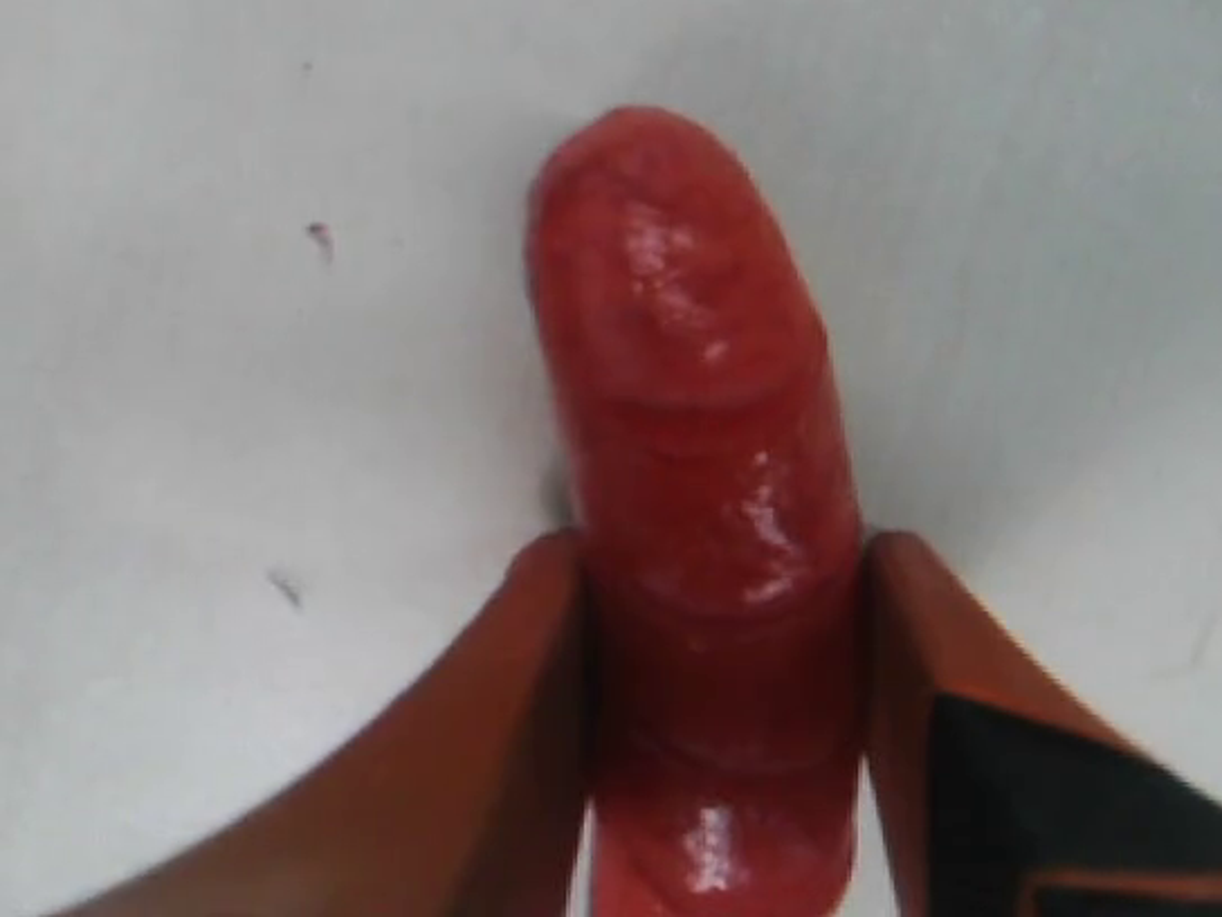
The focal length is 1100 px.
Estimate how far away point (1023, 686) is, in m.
0.08
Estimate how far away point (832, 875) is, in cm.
6.1
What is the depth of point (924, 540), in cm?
11.6
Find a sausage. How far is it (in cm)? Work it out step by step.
Pixel: (686, 356)
Edges: (581, 526), (856, 498)
Apparent size = sqrt((856 - 581)^2 + (526 - 498)^2) = 276 px
Physical size ≈ 2.7 cm
Depth = focal length * physical size / apparent size = 1100 * 2.7 / 276 = 10.8 cm
